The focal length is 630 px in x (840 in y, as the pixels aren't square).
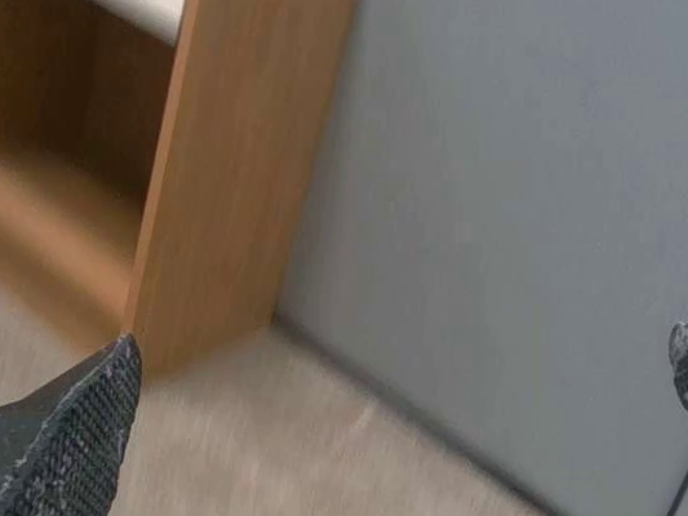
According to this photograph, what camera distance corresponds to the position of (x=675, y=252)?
661 mm

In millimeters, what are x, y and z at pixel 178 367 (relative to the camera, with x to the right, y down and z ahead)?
(-174, 86, 656)

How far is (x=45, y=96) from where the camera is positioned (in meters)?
0.88

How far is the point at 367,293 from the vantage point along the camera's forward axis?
2.626 feet

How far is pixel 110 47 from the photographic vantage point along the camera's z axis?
0.91 m

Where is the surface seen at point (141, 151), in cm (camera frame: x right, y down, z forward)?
(-28.8, -11.2, 90.8)

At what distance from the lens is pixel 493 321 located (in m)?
0.74

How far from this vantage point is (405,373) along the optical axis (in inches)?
31.04

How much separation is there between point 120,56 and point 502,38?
52.7 centimetres

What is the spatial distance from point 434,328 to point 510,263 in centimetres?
10.9

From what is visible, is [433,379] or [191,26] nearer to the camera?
[191,26]

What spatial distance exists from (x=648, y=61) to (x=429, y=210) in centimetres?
26.0

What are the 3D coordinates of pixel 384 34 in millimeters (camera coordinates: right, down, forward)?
(47, -198, 767)

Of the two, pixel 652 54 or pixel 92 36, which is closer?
pixel 652 54

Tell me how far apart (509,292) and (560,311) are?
60mm

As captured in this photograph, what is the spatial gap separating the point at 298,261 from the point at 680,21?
0.48 m

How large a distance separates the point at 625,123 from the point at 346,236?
0.33 metres

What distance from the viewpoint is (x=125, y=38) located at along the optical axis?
89.9cm

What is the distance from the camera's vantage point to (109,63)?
914 millimetres

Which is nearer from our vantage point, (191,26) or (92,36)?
(191,26)

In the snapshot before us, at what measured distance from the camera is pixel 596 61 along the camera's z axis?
0.68 metres
